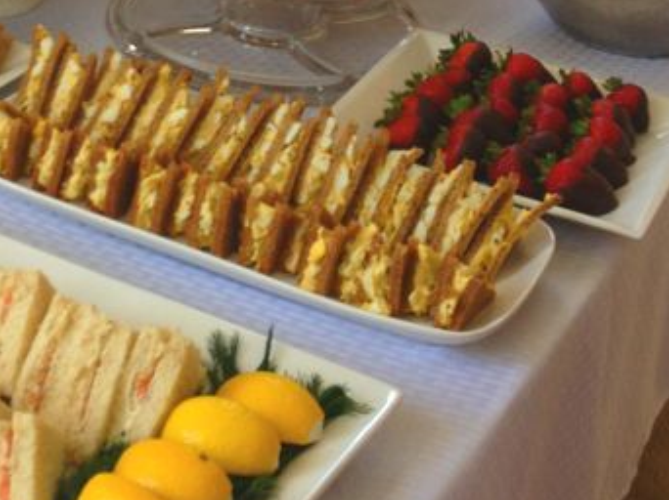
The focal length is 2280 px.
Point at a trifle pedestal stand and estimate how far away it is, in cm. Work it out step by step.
Position in the image: (255, 32)
Opposite edges: (106, 16), (407, 36)
Span in the image = √((407 − 106)² + (36 − 16)²) = 302 px
True span ≈ 25.1 cm
Depth = focal length × true span ÷ span in the image = 2280 × 25.1 ÷ 302 = 189.5 cm
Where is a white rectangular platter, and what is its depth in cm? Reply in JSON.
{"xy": [290, 290], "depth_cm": 151.0}
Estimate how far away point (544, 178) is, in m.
1.628
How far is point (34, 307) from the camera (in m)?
1.400
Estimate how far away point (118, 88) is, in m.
1.628
